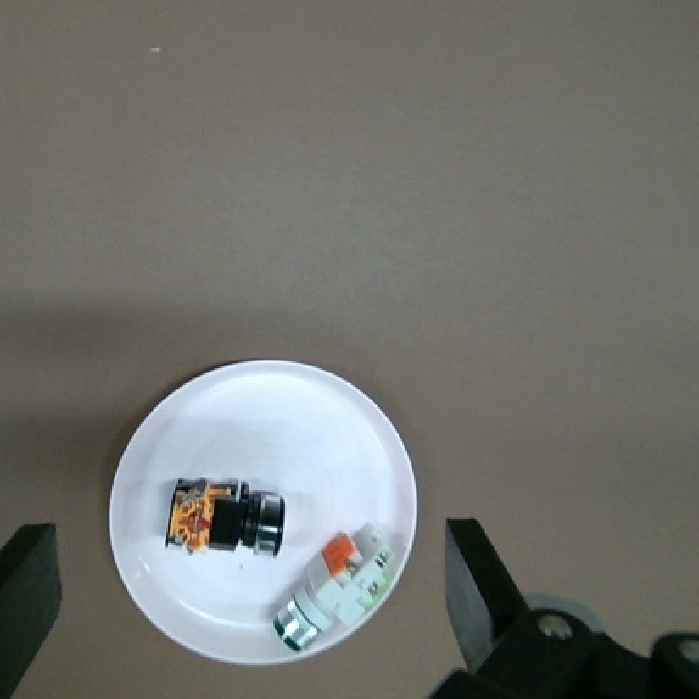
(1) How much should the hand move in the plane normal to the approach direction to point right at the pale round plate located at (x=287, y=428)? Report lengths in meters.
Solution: right: 0.009 and down: 0.051
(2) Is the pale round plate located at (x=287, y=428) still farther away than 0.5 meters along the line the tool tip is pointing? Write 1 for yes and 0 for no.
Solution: 0
